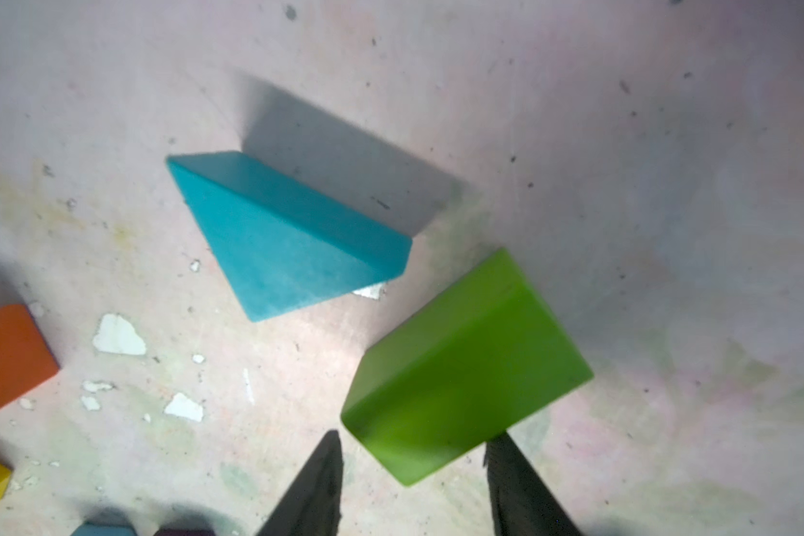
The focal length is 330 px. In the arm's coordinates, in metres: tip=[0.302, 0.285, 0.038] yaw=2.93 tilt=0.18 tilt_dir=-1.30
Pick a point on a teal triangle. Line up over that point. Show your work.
Teal triangle: at (285, 237)
Where the gripper would land: (406, 438)
Gap right in the image ≈ -0.028 m
Gap up in the image ≈ 0.057 m
Image right, in the arm's axes = (cos(yaw), sin(yaw)) = (cos(2.93), sin(2.93)) = (-0.978, 0.210)
Image up, in the arm's axes = (-sin(yaw), cos(yaw)) = (-0.210, -0.978)
Move = gap right × image right + gap up × image up = -0.028 × (-0.978, 0.210) + 0.057 × (-0.210, -0.978) = (0.015, -0.062) m
Goal = tip + move = (0.302, 0.285) + (0.015, -0.062) = (0.317, 0.223) m
Distance to move = √(0.015² + (-0.062)²) = 0.064 m
Lined up before the move (within 0.02 m)? 0.064 ≥ 0.02, so no
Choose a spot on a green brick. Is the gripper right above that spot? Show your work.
Green brick: at (466, 373)
Where the gripper would land: (406, 438)
Gap right in the image ≈ 0.015 m
Gap up in the image ≈ 0.026 m
Image right, in the arm's axes = (cos(yaw), sin(yaw)) = (cos(2.93), sin(2.93)) = (-0.978, 0.210)
Image up, in the arm's axes = (-sin(yaw), cos(yaw)) = (-0.210, -0.978)
Move = gap right × image right + gap up × image up = 0.015 × (-0.978, 0.210) + 0.026 × (-0.210, -0.978) = (-0.020, -0.022) m
Goal = tip + move = (0.302, 0.285) + (-0.020, -0.022) = (0.282, 0.263) m
Distance to move = √((-0.020)² + (-0.022)²) = 0.030 m
Lined up (within 0.02 m)? 0.030 ≥ 0.02, so no
